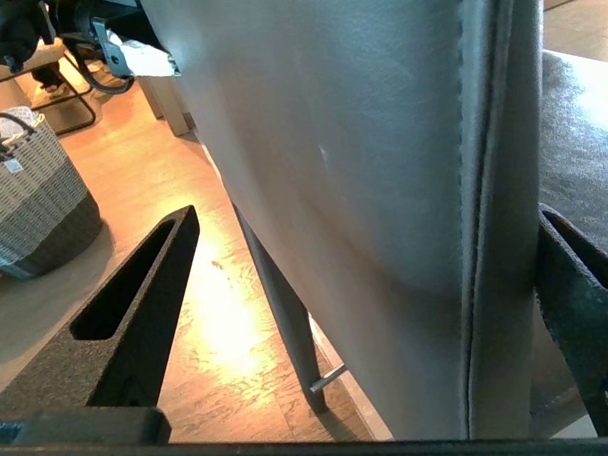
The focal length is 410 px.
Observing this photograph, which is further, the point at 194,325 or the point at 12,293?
the point at 12,293

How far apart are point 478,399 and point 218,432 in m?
0.79

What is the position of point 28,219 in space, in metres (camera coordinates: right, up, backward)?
(-0.764, 0.023, -1.167)

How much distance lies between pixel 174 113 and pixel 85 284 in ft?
2.84

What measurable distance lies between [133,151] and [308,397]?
57.68 inches

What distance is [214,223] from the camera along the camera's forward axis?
1.30 metres

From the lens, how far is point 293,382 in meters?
0.83

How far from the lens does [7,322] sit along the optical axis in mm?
1149

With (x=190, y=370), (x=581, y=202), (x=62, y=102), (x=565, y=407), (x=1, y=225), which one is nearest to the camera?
(x=565, y=407)

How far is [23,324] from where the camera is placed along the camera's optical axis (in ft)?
3.71

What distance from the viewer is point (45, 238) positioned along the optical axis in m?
1.22

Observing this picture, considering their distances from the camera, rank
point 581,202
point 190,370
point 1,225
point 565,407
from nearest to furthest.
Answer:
1. point 565,407
2. point 581,202
3. point 190,370
4. point 1,225

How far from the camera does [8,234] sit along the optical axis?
113.1 cm

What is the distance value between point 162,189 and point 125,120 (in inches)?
32.08

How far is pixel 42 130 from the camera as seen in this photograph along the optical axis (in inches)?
46.89

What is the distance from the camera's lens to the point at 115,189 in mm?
1595

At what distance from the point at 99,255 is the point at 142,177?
431mm

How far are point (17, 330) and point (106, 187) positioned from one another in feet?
2.17

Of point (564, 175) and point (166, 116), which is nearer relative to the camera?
point (564, 175)

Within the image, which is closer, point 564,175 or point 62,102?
point 564,175

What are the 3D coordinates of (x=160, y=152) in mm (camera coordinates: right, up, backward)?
(-601, 314, -1749)

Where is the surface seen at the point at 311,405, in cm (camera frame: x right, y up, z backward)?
(1.6, -33.0, -75.0)

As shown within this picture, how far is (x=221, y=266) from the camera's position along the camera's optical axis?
1.15 m
